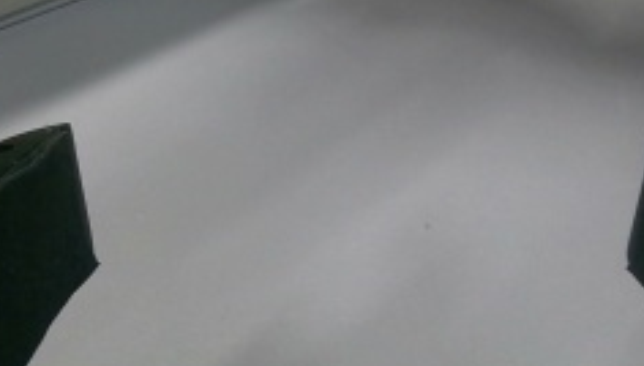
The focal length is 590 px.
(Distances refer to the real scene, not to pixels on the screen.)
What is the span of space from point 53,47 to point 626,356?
0.664ft

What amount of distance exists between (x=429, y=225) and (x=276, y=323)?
0.054 m

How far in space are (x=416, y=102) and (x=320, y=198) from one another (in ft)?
0.184

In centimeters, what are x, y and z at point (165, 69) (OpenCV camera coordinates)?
(-5.4, -3.9, 20.4)

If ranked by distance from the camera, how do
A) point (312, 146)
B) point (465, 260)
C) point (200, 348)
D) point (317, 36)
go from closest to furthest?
1. point (200, 348)
2. point (465, 260)
3. point (312, 146)
4. point (317, 36)

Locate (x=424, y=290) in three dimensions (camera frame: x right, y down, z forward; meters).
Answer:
(0.027, 0.029, 0.159)

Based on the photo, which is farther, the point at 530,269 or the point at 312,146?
the point at 312,146

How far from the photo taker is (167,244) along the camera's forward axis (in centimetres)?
16.0

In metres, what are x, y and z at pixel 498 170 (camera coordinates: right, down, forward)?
(0.056, -0.004, 0.190)

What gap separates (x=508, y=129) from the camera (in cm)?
20.3

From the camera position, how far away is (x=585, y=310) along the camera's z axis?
0.524 ft

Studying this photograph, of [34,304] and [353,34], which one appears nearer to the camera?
[34,304]

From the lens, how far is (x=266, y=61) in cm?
21.3

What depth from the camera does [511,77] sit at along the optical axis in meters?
0.222

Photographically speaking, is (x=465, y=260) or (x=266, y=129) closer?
(x=465, y=260)

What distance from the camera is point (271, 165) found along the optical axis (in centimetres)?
18.1

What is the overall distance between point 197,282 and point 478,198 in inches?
3.44

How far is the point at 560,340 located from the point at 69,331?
123 mm

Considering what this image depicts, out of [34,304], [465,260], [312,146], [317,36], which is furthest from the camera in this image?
[317,36]

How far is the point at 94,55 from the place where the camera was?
0.673 feet

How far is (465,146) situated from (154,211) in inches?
3.97

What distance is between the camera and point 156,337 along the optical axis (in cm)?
14.3

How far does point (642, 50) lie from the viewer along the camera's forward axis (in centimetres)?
24.2
